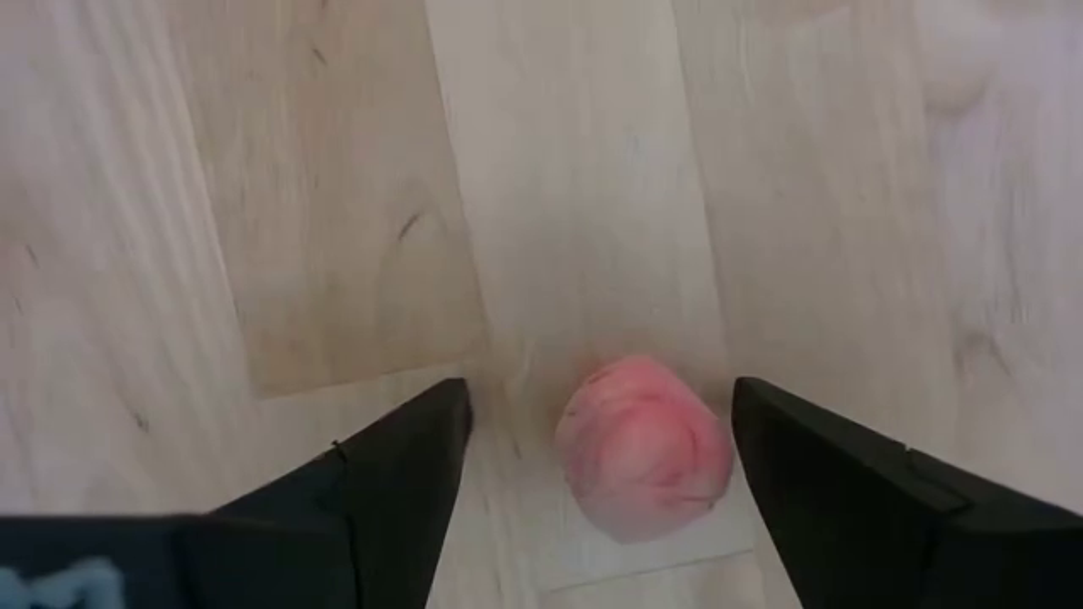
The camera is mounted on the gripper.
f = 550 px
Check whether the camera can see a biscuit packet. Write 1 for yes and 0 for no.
0
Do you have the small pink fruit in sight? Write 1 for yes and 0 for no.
1
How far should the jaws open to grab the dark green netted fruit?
Not visible.
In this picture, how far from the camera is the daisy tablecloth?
No daisy tablecloth in this image.
